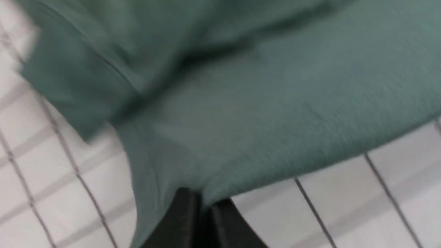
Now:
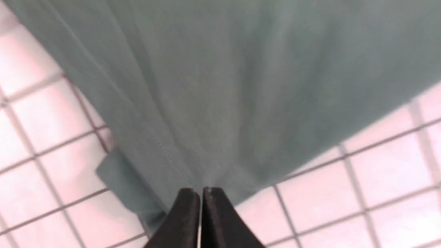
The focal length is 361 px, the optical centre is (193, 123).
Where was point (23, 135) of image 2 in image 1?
out of view
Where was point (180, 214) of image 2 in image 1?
on the gripper
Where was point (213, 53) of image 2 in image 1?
out of view
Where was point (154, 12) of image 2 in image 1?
out of view
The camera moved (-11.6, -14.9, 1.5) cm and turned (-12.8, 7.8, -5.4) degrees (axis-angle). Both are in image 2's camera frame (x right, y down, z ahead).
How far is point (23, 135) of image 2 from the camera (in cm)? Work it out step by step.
In image 1: out of view, so can't triangulate
Depth ≈ 24.3 cm
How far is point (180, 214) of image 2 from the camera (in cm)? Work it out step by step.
In image 1: it moves with the camera, so can't triangulate
Depth ≈ 9.6 cm
